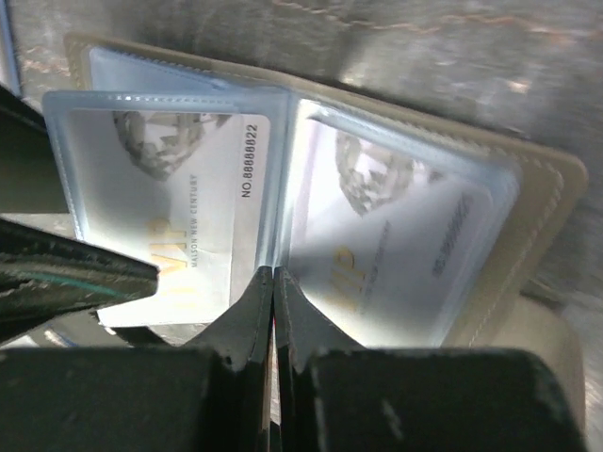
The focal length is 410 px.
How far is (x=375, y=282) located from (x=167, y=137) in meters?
0.075

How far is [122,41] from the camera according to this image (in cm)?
14.2

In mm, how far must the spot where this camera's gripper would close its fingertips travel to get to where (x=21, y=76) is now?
156

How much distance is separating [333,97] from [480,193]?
4.6cm

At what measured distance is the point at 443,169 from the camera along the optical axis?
0.346 feet

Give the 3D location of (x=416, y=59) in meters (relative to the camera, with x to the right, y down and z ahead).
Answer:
(0.028, -0.040, 0.100)

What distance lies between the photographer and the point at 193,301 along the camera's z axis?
151mm

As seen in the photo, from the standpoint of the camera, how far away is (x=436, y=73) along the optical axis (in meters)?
0.099

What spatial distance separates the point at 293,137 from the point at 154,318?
8.7 cm

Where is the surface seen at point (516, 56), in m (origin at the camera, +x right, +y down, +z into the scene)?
(0.046, -0.037, 0.090)

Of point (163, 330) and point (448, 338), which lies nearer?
point (448, 338)

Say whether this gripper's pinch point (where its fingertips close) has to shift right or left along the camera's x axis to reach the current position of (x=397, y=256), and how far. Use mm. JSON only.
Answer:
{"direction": "right", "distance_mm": 38}

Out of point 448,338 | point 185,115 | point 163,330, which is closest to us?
point 185,115

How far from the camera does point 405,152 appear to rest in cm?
10.8

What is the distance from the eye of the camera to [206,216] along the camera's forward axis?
12.8cm

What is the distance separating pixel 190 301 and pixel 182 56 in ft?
0.283

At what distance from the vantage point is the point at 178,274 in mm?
140

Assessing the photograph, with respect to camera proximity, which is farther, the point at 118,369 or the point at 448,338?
the point at 448,338

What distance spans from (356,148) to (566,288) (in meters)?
0.065

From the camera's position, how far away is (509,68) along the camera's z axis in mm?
92

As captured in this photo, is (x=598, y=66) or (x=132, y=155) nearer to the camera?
(x=598, y=66)

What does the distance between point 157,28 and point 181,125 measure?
0.049 m

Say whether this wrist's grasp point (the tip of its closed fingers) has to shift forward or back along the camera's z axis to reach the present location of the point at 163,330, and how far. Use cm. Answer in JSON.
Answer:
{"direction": "forward", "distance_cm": 8.7}

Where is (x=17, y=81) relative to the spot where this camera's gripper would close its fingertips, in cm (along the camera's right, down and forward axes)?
(-12.5, -8.7, 3.6)

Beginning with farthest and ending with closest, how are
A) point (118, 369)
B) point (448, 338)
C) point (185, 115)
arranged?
point (448, 338) > point (185, 115) > point (118, 369)

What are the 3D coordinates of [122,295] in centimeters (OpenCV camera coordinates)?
(-5.2, 2.0, 11.6)

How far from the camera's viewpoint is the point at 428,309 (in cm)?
12.5
